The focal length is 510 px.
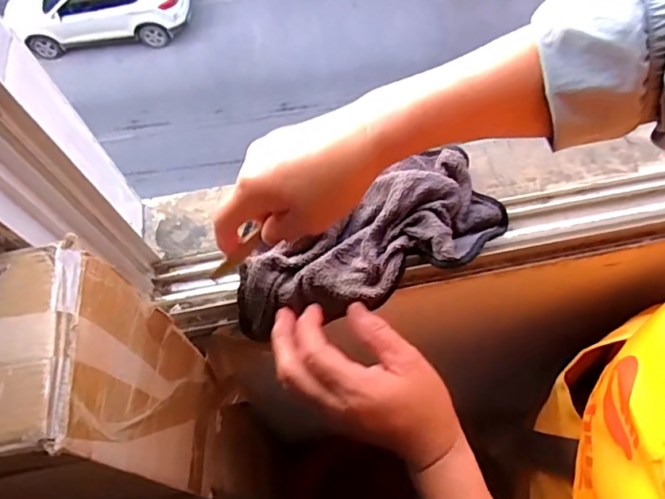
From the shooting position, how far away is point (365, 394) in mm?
343

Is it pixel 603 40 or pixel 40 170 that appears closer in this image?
pixel 603 40

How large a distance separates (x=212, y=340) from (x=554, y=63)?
34.1 cm

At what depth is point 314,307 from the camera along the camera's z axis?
38.1cm

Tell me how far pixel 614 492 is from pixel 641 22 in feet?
0.851

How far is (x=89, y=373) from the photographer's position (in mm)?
255

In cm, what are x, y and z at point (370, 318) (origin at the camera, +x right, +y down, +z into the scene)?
(2.9, 5.1, 37.5)

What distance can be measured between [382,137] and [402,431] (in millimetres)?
197

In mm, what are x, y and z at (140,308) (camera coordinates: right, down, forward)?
(-116, 36, 320)

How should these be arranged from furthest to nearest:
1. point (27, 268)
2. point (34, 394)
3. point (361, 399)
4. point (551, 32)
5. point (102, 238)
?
1. point (102, 238)
2. point (361, 399)
3. point (551, 32)
4. point (27, 268)
5. point (34, 394)

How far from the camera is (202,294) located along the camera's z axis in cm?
45.2

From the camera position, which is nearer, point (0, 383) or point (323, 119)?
point (0, 383)

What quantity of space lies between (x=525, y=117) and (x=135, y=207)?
1.153 ft

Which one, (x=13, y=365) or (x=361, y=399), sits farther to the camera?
(x=361, y=399)

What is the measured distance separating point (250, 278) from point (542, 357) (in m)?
0.906

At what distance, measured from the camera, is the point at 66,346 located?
0.247m

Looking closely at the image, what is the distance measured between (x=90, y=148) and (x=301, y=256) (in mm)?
184

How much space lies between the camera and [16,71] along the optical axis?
0.334 metres

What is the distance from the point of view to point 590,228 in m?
0.444

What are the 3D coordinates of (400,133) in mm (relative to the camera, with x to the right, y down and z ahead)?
(42, -71, 313)

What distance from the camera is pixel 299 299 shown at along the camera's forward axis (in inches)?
16.76

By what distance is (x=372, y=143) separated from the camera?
1.037 ft

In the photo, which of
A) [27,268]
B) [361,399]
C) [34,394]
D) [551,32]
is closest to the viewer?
[34,394]
